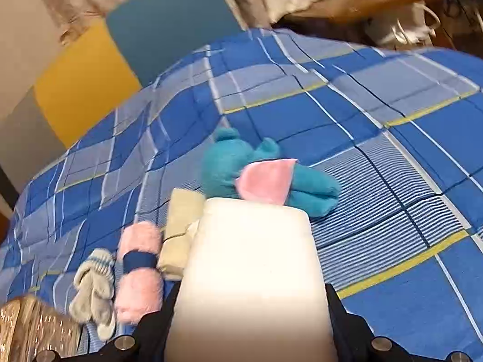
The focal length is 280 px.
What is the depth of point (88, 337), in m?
0.278
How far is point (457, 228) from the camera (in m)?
0.183
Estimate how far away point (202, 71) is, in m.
0.531
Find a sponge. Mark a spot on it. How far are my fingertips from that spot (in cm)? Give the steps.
Where the fingertips would meet: at (254, 291), depth ≈ 12.9 cm
Sponge: at (252, 297), depth ≈ 9.5 cm
Ahead = object depth - fingertip depth = 9.5 - 12.9 = -3.4 cm
Right of the fingertips ≈ -0.1 cm
Down from the fingertips ≈ -0.8 cm
Straight-line distance = √(ahead² + right² + down²) = √((-3.4)² + (-0.1)² + (-0.8)²) = 3.5 cm
